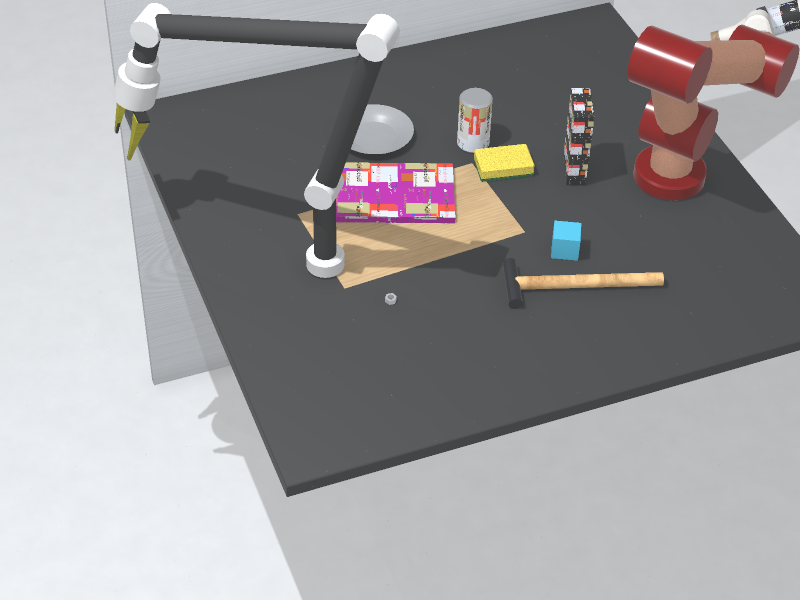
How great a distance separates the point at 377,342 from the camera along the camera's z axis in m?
2.973

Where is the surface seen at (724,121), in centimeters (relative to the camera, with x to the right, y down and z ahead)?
(95.4, -52.5, 483.7)

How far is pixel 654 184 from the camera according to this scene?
325.0 cm

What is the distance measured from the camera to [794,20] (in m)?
3.423

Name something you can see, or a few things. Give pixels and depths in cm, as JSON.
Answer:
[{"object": "plate", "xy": [382, 130], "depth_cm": 339.8}, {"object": "can", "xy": [474, 119], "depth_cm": 329.3}]

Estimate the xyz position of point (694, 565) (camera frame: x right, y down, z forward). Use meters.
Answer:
(0.662, 0.597, 3.699)

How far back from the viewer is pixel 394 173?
129.27 inches

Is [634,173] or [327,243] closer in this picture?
[327,243]

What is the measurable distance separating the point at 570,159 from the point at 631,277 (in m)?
0.307

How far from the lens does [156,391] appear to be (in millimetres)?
4037

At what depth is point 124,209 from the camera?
4.509 m

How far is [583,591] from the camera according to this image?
11.950 ft

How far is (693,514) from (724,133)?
4.671 feet

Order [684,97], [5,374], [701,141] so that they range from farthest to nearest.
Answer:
[5,374] > [701,141] > [684,97]

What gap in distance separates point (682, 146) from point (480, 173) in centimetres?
40.3

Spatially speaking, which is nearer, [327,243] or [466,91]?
[327,243]

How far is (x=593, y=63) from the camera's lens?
358.3 cm

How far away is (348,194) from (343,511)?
88.7 centimetres
